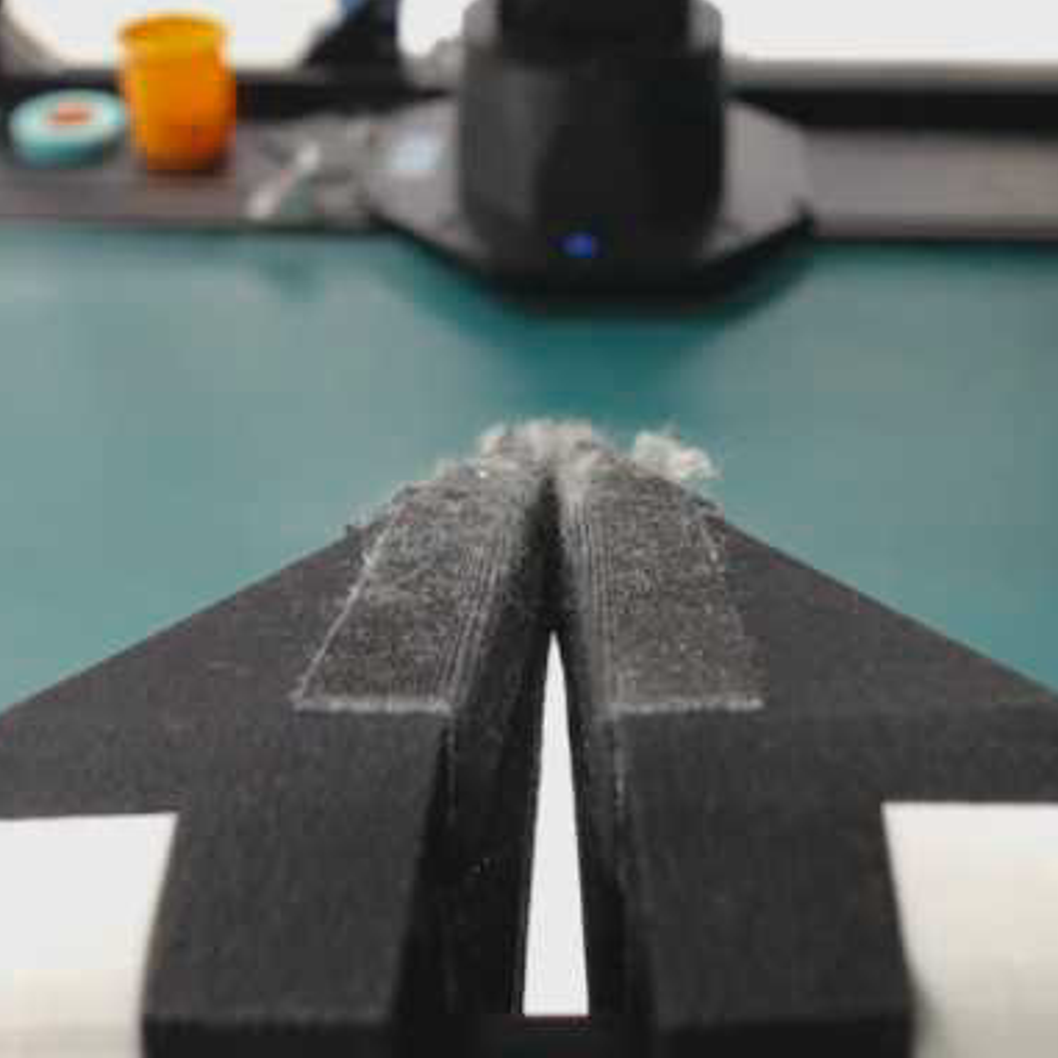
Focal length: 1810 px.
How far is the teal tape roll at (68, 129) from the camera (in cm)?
93.5
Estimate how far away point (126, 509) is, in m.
0.66
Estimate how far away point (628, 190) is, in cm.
80.8
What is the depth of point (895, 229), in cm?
86.4
